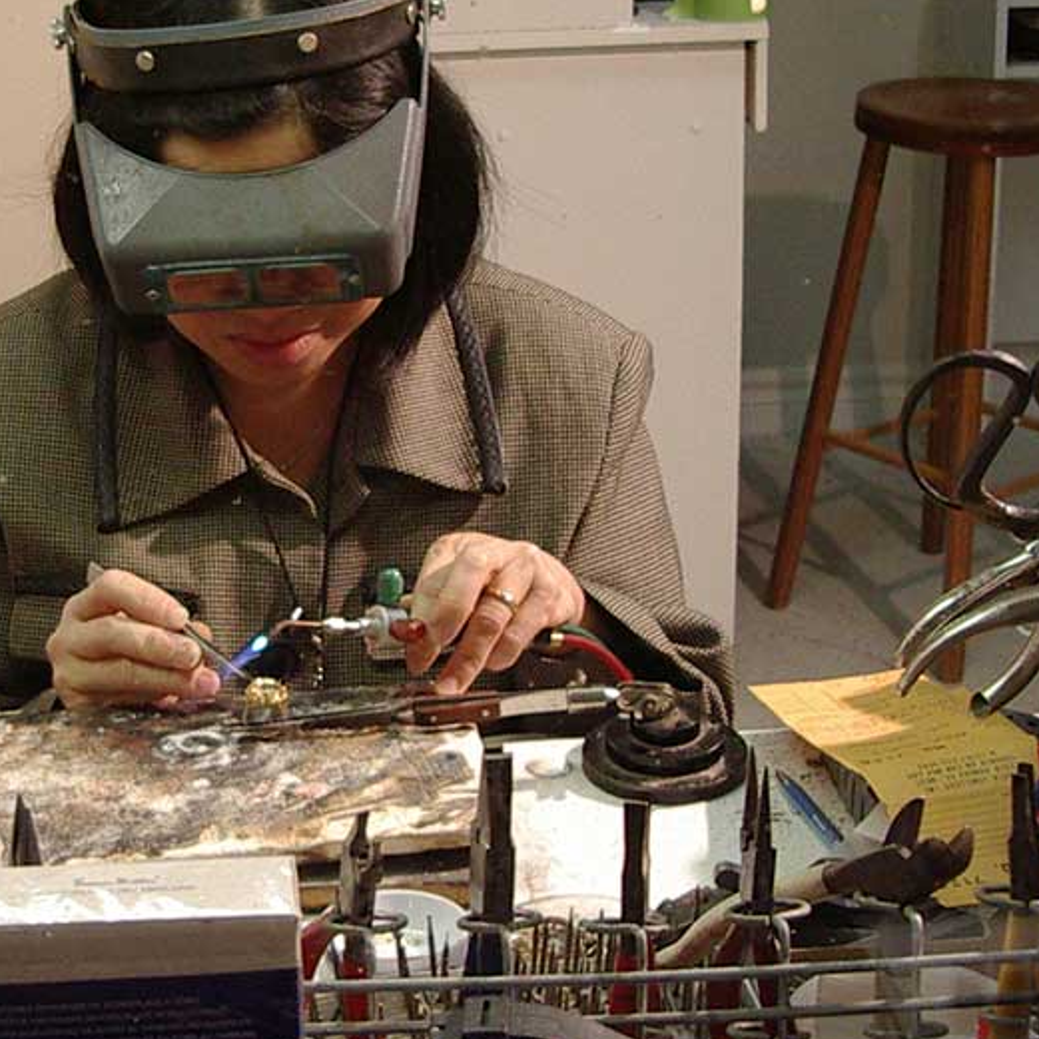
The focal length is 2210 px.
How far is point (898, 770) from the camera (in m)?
1.22
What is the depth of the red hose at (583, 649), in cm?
148.0
